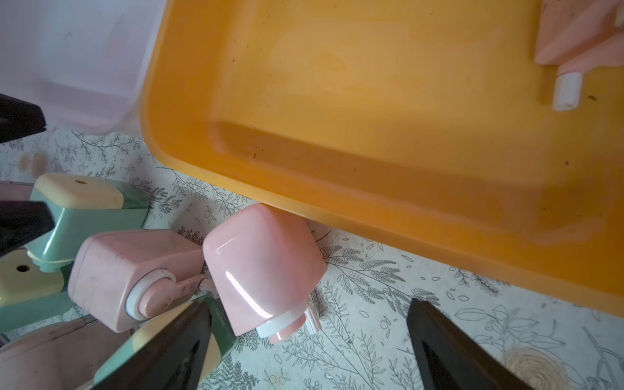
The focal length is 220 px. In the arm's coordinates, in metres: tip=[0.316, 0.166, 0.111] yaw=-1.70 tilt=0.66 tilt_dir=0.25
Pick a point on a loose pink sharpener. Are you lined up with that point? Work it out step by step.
Loose pink sharpener: at (263, 269)
Where the gripper would land if lowered vertically: (341, 271)
Offset right in the picture ≈ -0.037 m
Offset up in the picture ≈ 0.011 m
Picture right, in the arm's axes = (cos(yaw), sin(yaw)) = (cos(-1.70), sin(-1.70)) = (-0.129, -0.992)
Picture up, in the arm's axes = (-sin(yaw), cos(yaw)) = (0.992, -0.129)
Move = offset right × picture right + offset up × picture up = -0.037 × (-0.129, -0.992) + 0.011 × (0.992, -0.129) = (0.016, 0.035) m
New position = tip + move = (0.316, 0.166) + (0.016, 0.035) = (0.332, 0.201) m
Distance to move = √(0.016² + 0.035²) = 0.038 m
Lined up (within 0.02 m)? 0.038 ≥ 0.02, so no
